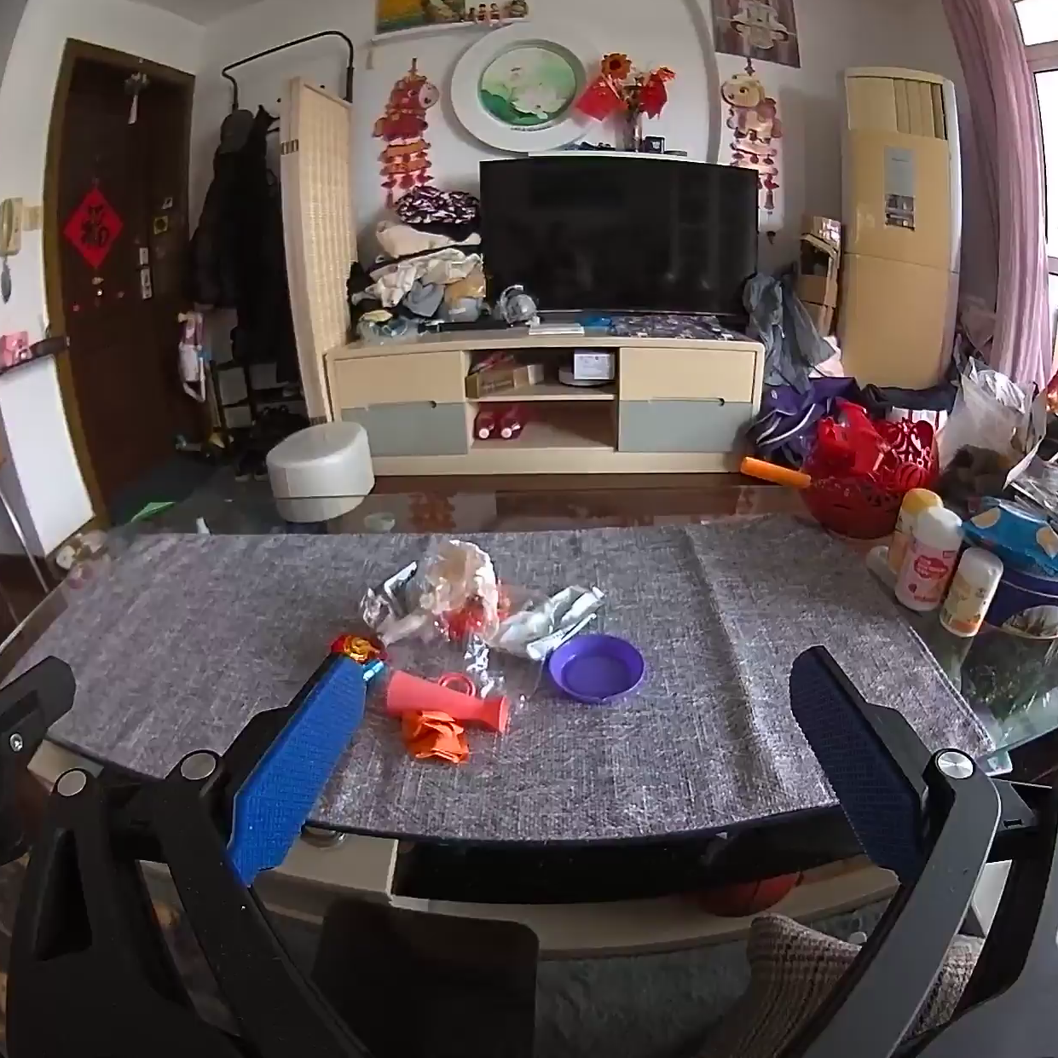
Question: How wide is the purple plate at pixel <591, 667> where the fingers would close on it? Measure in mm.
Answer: Approximately 79 mm

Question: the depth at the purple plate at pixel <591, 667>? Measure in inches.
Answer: Approximately 16.7 in

